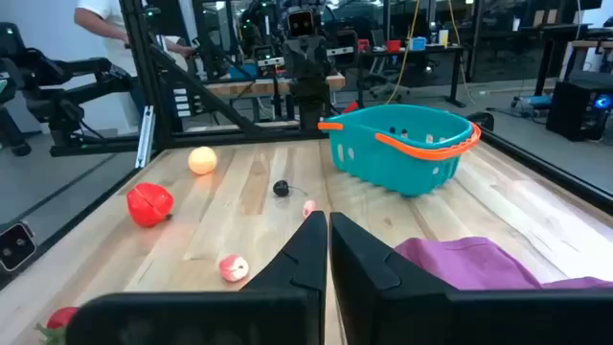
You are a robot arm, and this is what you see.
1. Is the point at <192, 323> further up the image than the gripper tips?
no
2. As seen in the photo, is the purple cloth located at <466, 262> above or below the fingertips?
below
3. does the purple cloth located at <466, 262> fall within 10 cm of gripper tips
no
